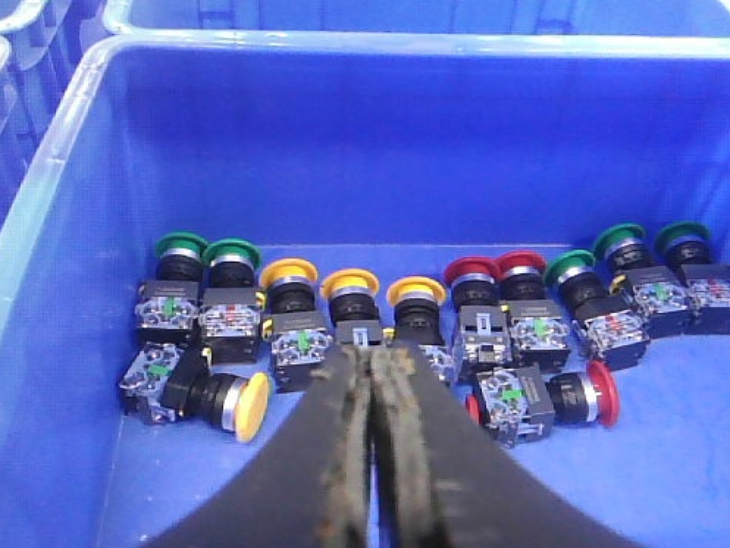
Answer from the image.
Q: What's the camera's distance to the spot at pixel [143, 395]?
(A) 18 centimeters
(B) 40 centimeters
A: B
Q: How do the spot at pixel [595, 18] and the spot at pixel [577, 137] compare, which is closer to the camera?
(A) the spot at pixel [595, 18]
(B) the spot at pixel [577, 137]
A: B
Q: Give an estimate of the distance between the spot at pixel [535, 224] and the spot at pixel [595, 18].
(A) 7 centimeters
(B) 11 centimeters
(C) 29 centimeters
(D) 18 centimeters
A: C
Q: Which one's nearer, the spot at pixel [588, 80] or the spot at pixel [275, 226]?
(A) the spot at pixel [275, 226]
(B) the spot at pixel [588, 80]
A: B
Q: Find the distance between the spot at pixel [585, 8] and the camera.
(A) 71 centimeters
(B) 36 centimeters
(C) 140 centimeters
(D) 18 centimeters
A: A
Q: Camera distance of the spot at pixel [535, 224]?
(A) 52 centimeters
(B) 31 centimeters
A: A
